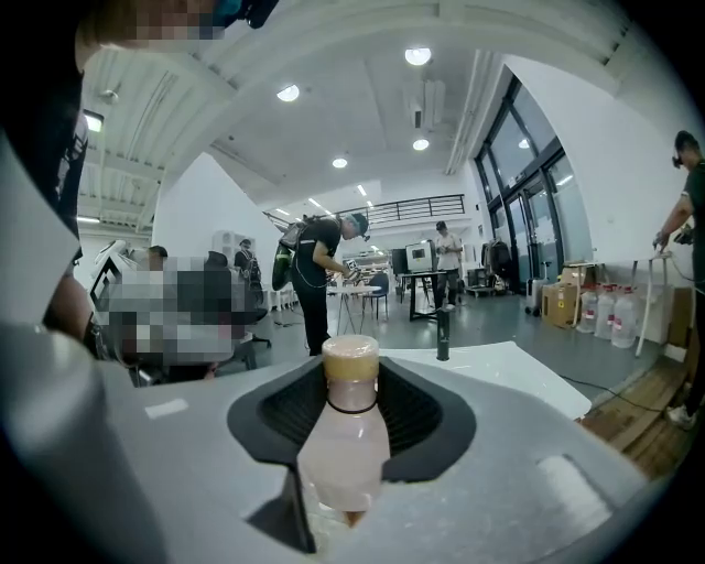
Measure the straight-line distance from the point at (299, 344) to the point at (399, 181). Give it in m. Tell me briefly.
About 6.72 metres apart.

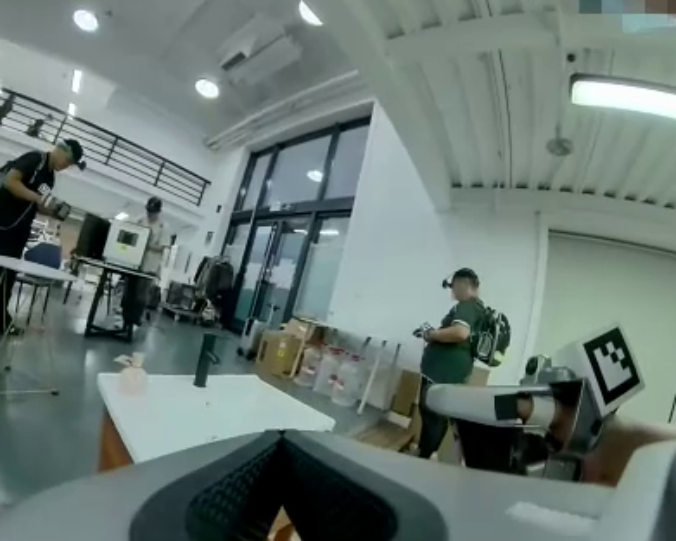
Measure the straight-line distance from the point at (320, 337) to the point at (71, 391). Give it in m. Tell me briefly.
About 2.67 metres apart.

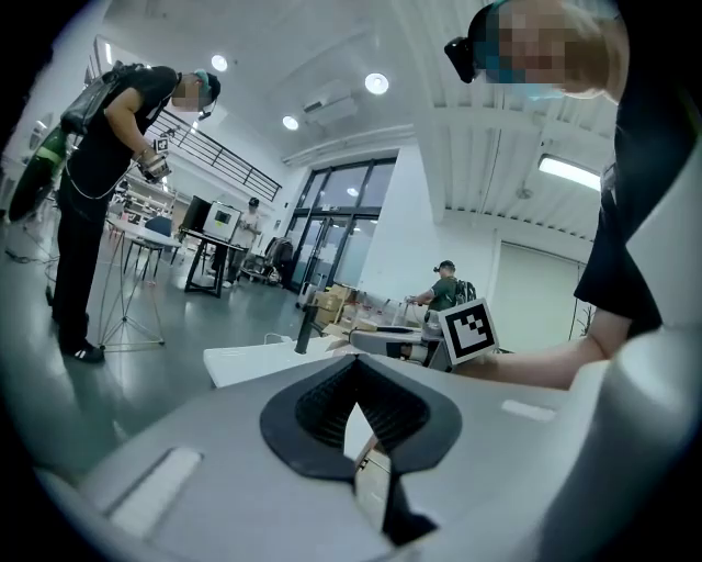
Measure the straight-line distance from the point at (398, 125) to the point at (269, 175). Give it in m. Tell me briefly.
About 4.68 metres apart.

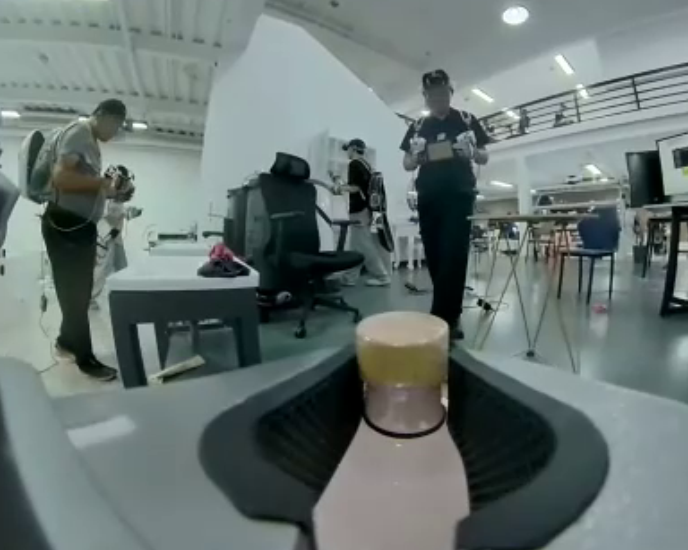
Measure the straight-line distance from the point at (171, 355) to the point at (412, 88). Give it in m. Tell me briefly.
About 8.76 metres apart.

